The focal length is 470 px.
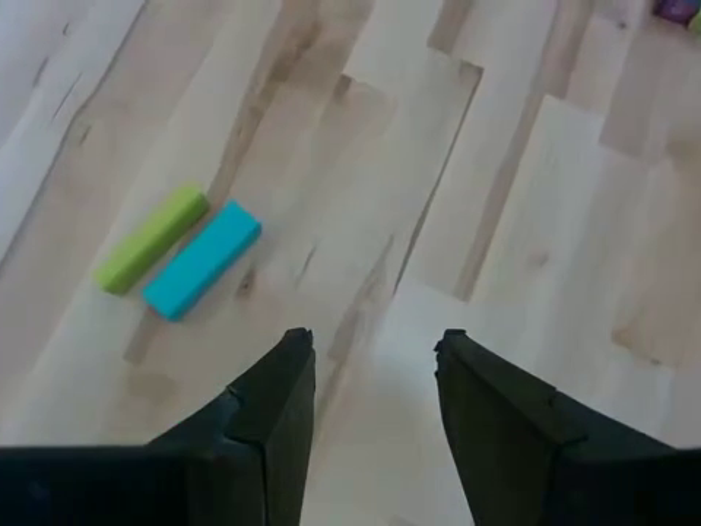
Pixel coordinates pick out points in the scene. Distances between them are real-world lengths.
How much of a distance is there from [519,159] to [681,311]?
13.7cm

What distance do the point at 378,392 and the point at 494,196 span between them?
0.469ft

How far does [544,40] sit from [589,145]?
82 mm

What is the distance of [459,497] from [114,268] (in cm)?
23.5

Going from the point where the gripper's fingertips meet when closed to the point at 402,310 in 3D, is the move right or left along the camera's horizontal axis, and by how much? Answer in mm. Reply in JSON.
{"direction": "right", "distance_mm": 25}

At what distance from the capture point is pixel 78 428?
259mm

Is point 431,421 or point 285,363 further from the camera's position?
point 431,421

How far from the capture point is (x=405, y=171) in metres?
0.305

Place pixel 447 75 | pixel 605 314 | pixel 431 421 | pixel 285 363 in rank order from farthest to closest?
1. pixel 447 75
2. pixel 605 314
3. pixel 431 421
4. pixel 285 363

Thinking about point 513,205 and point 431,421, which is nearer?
point 431,421

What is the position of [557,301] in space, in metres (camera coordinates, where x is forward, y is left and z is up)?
(0.293, -0.126, -0.024)

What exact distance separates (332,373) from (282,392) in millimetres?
207

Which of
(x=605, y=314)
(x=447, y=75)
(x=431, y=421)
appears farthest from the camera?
(x=447, y=75)

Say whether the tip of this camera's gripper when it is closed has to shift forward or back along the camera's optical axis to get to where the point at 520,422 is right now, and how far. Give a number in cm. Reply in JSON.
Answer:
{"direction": "back", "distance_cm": 4.2}

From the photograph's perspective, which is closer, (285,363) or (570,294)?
(285,363)

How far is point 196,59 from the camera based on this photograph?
0.312 meters

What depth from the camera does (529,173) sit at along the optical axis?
31.0 centimetres

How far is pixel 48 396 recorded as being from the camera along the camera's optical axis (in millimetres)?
262

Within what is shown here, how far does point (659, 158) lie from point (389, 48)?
0.194 m

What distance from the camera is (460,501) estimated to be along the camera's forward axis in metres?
0.265

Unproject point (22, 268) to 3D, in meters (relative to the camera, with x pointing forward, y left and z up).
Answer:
(0.276, 0.198, -0.003)

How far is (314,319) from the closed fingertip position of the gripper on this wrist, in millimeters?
174

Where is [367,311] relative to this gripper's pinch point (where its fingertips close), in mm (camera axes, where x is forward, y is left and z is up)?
(175, -4, -9)

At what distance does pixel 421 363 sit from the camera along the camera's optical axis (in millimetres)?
280

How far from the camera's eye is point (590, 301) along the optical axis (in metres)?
0.295

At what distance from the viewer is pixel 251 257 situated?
287 mm

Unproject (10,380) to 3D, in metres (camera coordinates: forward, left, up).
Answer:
(0.262, 0.196, -0.068)
